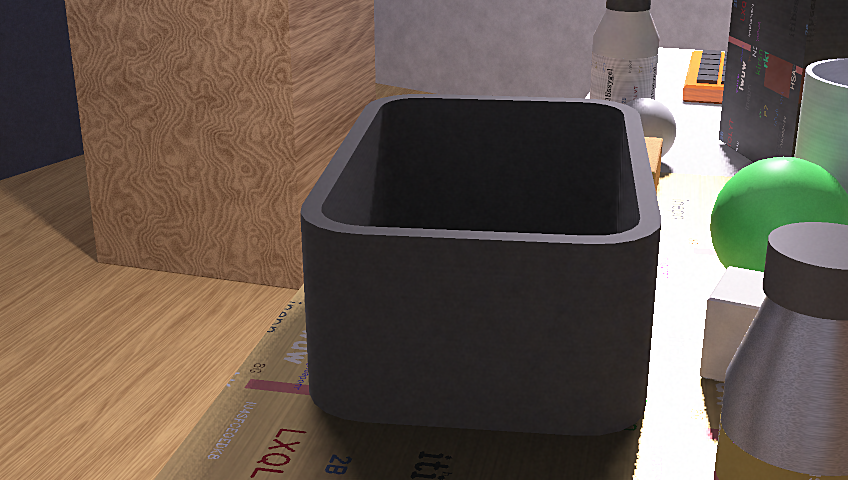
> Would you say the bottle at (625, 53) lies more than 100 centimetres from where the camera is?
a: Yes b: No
b
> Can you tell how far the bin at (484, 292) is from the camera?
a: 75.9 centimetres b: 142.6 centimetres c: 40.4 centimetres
c
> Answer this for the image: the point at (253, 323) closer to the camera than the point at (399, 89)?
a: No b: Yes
b
